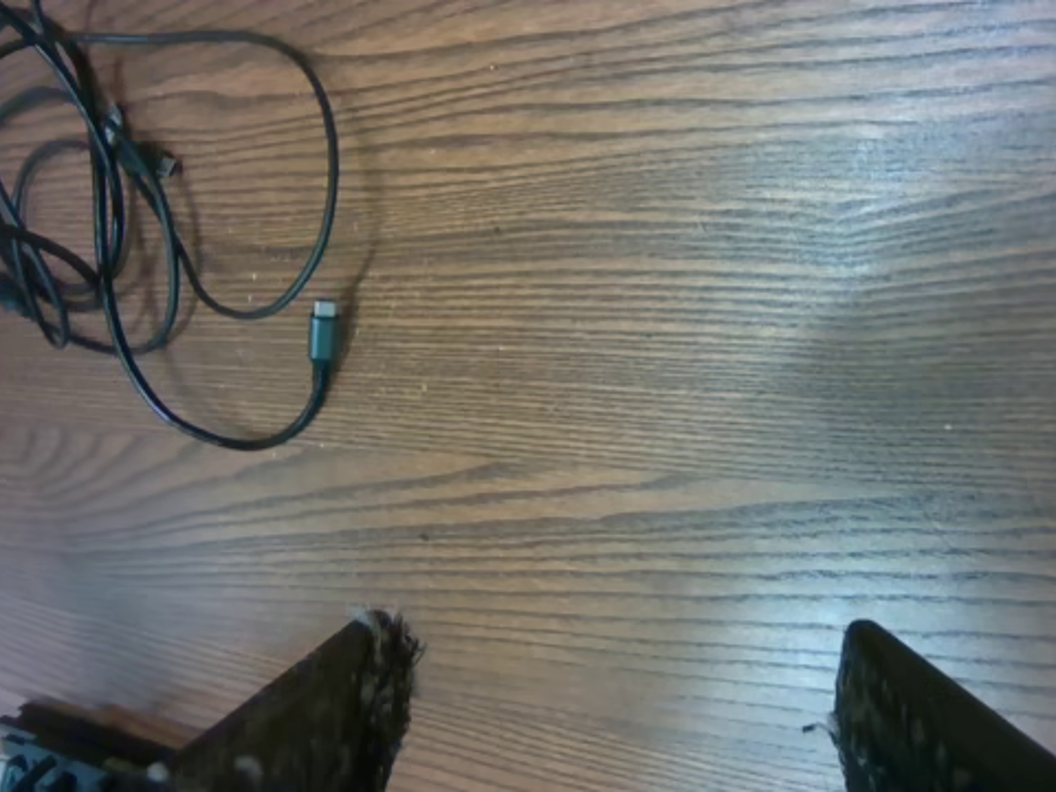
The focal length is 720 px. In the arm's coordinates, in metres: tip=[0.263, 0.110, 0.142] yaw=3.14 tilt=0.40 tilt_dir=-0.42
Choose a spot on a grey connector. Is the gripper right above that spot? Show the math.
Grey connector: pixel (324, 309)
Where the gripper would land: (806, 384)
Gap right in the picture ≈ -0.197 m
Gap up in the picture ≈ 0.014 m
Picture right, in the arm's axes = (cos(yaw), sin(yaw)) = (cos(3.14), sin(3.14)) = (-1.000, 0.002)
Picture up, in the arm's axes = (-sin(yaw), cos(yaw)) = (-0.002, -1.000)
Move = gap right * picture right + gap up * picture up = -0.197 * (-1.000, 0.002) + 0.014 * (-0.002, -1.000) = (0.197, -0.014) m
Target = tip + move = (0.263, 0.110) + (0.197, -0.014) = (0.460, 0.096) m
Length of the move = sqrt(0.197^2 + (-0.014)^2) = 0.197 m
Lined up (within 0.02 m)? 0.197 >= 0.02, so no
